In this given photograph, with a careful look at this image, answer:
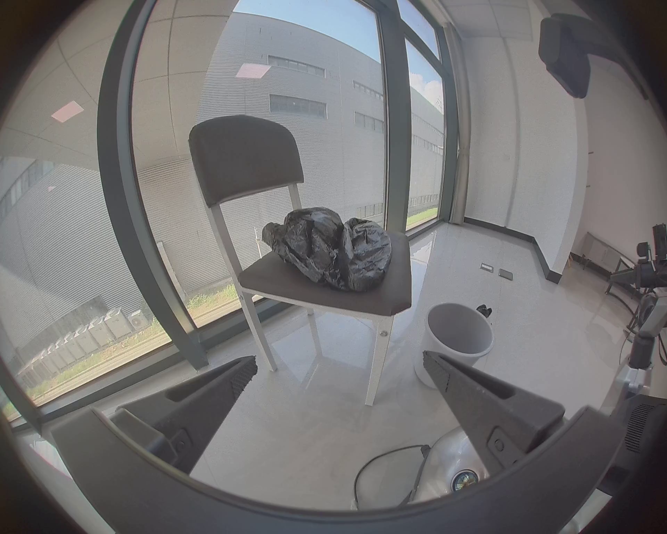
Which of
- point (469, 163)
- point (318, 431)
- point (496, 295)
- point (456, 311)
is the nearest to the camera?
point (318, 431)

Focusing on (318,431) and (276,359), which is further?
(276,359)

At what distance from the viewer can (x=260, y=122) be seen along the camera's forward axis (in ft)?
1.24

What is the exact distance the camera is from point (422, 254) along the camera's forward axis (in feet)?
4.57

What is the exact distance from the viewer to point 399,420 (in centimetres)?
42.7

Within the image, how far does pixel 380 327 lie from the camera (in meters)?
0.32

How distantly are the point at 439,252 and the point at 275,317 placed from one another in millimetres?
1371

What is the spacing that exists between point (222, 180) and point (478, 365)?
3.367ft

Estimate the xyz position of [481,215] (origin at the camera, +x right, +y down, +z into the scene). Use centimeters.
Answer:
(211.5, -75.4, 205.6)

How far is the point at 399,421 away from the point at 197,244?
3.128 ft

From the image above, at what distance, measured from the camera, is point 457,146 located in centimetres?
174.8

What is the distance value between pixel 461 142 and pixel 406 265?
2.54 m

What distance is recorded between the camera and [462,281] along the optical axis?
103.4 cm

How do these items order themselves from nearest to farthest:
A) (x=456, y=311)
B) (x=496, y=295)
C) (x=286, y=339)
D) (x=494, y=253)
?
(x=456, y=311), (x=286, y=339), (x=496, y=295), (x=494, y=253)

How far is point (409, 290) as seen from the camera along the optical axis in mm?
300

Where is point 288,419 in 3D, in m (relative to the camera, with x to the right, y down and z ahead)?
(-0.140, 0.465, 0.440)

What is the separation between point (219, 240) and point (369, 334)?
0.66 meters

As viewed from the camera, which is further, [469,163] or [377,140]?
[469,163]

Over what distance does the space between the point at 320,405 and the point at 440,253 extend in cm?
143.0

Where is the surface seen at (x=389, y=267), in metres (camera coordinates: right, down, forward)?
(0.113, -0.002, 0.355)

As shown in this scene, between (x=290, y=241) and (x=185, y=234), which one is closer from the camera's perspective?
(x=290, y=241)

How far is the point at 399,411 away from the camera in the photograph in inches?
17.78

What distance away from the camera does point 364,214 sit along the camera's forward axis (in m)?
1.23
